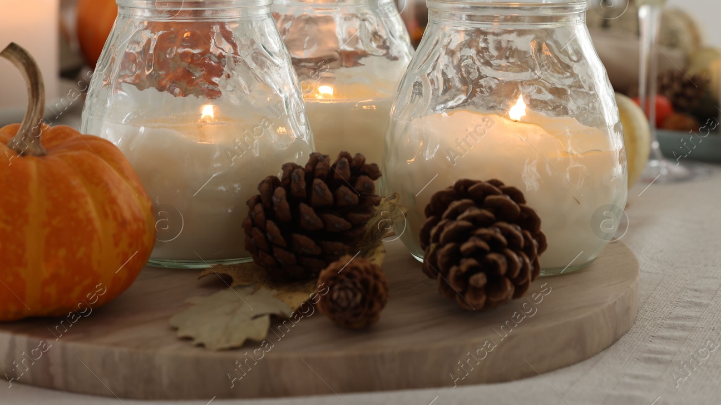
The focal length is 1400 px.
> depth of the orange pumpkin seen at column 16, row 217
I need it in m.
0.499 m.
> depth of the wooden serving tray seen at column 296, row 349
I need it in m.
0.483 m.
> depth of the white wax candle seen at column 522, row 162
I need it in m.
0.542 m.
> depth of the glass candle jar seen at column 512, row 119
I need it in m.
0.547 m.
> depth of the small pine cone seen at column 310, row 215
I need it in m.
0.524 m.
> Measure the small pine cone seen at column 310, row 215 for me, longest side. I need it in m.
0.058 m.
